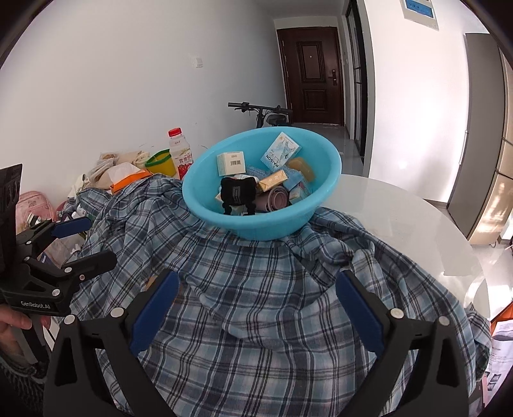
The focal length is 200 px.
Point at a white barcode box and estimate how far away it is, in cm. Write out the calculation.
Location: (230, 162)
Opposite edges: (217, 165), (244, 161)
Apparent size = √((244 - 217)² + (165 - 161)²) = 27 px
Physical size ≈ 6.3 cm
Depth = focal length · physical size / apparent size = 200 · 6.3 / 27 = 46.7 cm
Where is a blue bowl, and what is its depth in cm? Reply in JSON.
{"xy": [202, 181], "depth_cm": 41.4}
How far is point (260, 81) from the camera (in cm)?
226.7
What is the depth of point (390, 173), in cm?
139.7
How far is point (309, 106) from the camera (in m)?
3.575
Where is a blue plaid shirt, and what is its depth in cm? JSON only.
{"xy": [257, 335], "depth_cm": 22.1}
